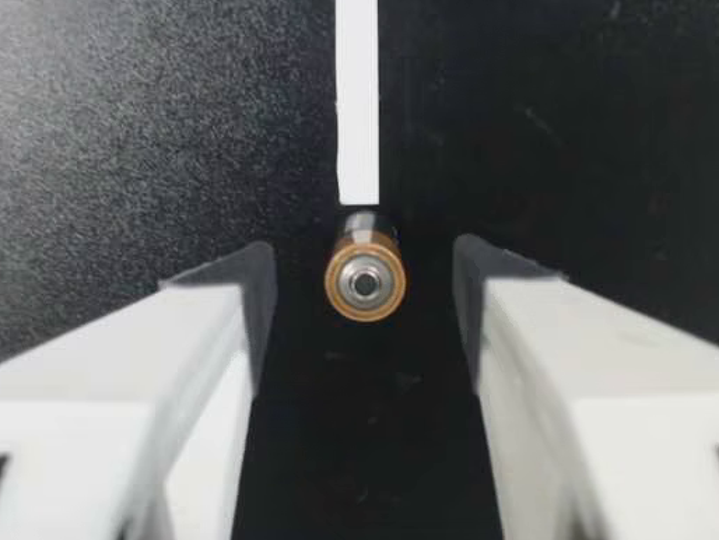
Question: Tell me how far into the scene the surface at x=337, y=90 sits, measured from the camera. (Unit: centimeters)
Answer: 19.3 cm

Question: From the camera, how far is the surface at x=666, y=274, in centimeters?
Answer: 20.0 cm

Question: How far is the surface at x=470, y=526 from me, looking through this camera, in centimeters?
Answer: 21.2 cm

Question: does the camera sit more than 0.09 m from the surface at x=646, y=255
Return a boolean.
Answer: true

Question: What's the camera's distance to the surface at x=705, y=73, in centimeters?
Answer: 19.2 cm

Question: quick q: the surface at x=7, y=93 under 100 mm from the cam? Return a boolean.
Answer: false

